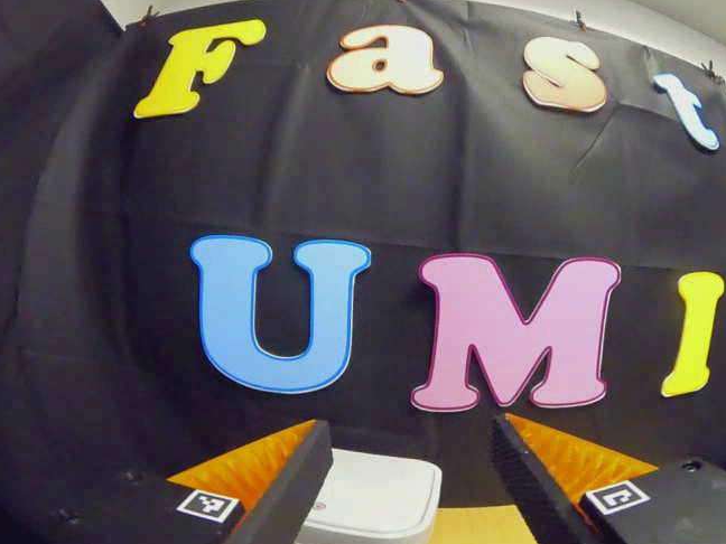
Depth reading at point (447, 258)? Give it in centimeters. No need to be exact. Just the number.
57
Tell me the distance between the camera and point (549, 414). Give it in centimeters. No need to be exact. Just the number.
53
Check whether point (147, 101) lies at a greater depth than point (446, 356).
Yes.
Which is further into the scene, point (549, 489) or point (441, 119)?
point (441, 119)
Give me the range from the camera to point (548, 66). Give it in centimeters. No need to be exact. Just the number.
59
Estimate the true distance between point (447, 258) and point (549, 414). Give it in centimeters. No need to be exact. Just the number.
38
